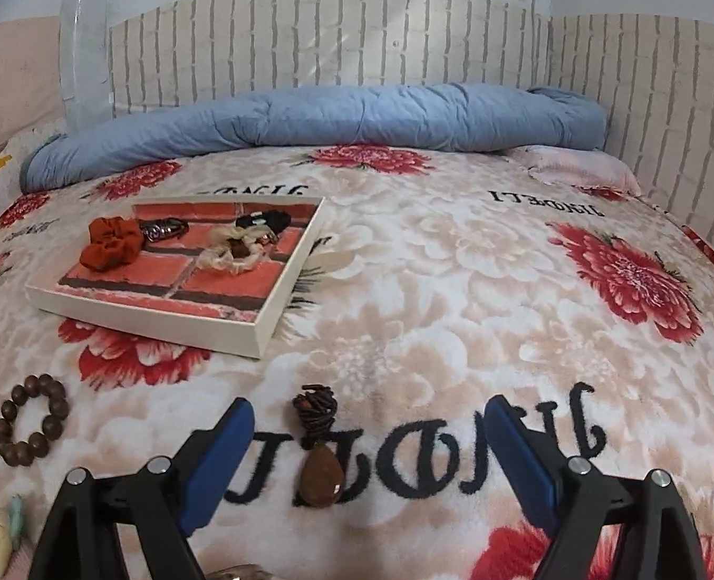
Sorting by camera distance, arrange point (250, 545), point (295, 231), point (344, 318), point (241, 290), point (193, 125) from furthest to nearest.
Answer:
point (193, 125)
point (295, 231)
point (241, 290)
point (344, 318)
point (250, 545)

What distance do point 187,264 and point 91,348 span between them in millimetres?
142

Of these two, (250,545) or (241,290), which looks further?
(241,290)

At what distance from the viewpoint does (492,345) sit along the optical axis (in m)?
0.235

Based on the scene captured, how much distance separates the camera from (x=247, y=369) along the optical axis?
0.726 ft

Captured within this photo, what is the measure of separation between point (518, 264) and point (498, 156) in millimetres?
628

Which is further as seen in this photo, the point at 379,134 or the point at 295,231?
the point at 379,134

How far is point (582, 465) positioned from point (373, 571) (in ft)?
0.373

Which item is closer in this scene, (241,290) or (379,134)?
(241,290)

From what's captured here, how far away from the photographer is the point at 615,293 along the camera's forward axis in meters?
0.301

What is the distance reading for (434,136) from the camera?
30.02 inches

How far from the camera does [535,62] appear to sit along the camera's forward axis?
0.969m

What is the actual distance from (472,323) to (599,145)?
0.956 m

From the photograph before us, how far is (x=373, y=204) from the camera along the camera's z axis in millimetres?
443

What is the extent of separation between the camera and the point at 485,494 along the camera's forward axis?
14.0 centimetres

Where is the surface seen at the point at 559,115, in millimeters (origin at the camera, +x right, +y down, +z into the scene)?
(555, -499, 681)

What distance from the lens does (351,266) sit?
1.074 ft

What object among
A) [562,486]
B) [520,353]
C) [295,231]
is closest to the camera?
[562,486]

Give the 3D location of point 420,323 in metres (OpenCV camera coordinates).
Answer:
(0.050, 0.026, 0.255)

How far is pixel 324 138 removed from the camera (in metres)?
0.767

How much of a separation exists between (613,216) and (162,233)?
2.704 feet

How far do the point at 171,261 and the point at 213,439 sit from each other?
0.311m

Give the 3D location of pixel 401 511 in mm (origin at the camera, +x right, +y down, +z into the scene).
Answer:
(22, 113, 138)
